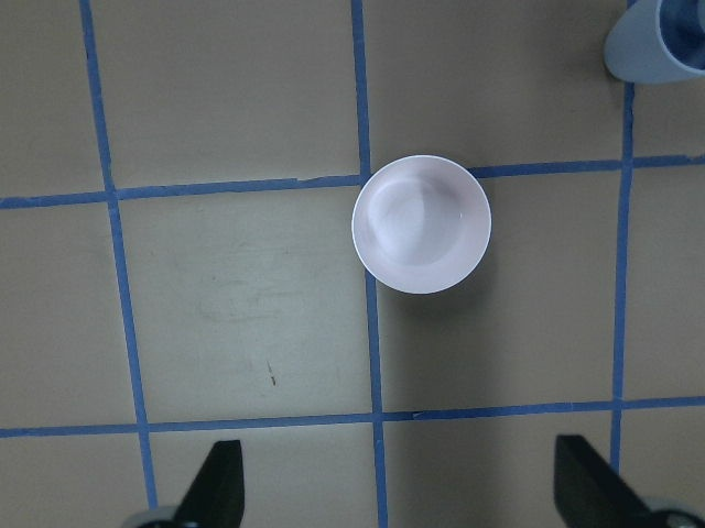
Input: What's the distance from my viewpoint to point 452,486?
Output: 20.8 in
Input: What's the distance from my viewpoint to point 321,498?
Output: 21.0 in
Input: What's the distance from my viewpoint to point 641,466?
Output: 20.5 in
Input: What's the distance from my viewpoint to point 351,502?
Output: 21.0 in
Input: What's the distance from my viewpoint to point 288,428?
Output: 20.4 in
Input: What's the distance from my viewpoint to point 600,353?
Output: 19.7 in
